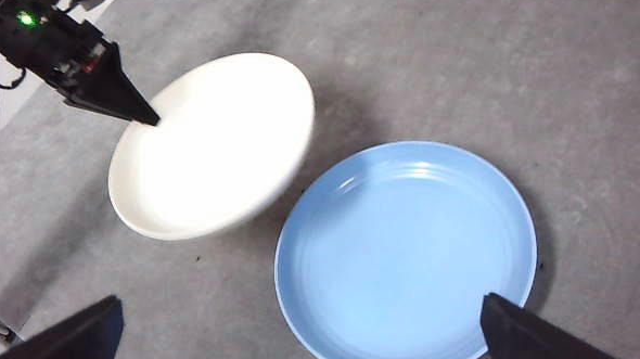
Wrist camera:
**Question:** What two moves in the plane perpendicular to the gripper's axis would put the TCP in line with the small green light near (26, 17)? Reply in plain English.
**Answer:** Aligning the claw with the small green light near (26, 17) in gripper coordinates takes 8.3 inches left and 2.4 inches up.

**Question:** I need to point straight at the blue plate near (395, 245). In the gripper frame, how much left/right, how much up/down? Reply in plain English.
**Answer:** To center the blue plate near (395, 245) on the tool axis, the gripper moves 3.0 inches right and 4.4 inches down.

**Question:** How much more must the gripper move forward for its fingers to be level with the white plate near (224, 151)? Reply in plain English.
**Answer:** Projected onto the approach axis, the distance from the fingertips to the white plate near (224, 151) comes to 12.6 inches.

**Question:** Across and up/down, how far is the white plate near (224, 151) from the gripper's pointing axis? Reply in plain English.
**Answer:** To center the white plate near (224, 151) on the tool axis, the gripper moves 2.8 inches left and 2.1 inches down.

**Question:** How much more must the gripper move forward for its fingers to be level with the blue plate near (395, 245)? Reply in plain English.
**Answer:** Projected onto the approach axis, the distance from the fingertips to the blue plate near (395, 245) comes to 9.8 inches.

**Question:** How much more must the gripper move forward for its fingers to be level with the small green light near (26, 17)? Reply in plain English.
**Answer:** Projected onto the approach axis, the distance from the fingertips to the small green light near (26, 17) comes to 11.7 inches.

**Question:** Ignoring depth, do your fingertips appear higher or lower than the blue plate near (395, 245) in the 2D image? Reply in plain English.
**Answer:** In the 2D image, the fingertips appear lower than the blue plate near (395, 245).

